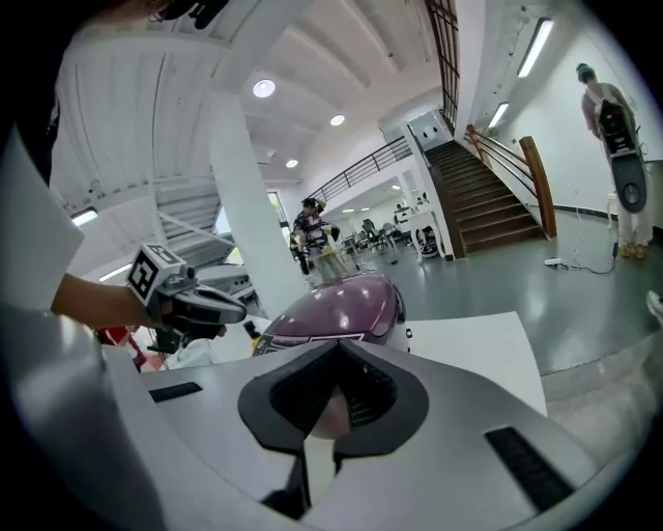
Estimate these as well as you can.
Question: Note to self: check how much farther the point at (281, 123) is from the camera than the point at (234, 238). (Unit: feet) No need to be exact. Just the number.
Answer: 11

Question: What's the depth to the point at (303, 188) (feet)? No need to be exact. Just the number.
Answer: 25

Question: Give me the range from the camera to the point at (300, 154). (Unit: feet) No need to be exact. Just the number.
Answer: 21

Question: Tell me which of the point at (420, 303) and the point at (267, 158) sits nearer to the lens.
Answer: point at (420, 303)

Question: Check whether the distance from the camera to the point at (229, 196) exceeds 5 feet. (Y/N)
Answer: N

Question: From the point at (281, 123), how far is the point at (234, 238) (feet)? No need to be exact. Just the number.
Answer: 20

